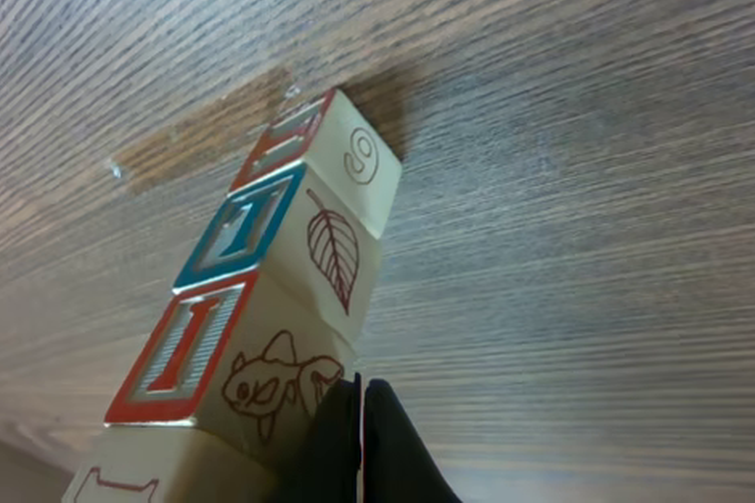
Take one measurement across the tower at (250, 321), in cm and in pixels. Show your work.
True size ~ 4.3 cm
Endpoints: (176, 283), (351, 374)
Size in the image = sqrt((351 - 176)**2 + (374 - 283)**2) = 197 px
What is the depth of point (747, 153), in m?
0.120
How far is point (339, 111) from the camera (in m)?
0.132
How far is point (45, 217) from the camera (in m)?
0.226
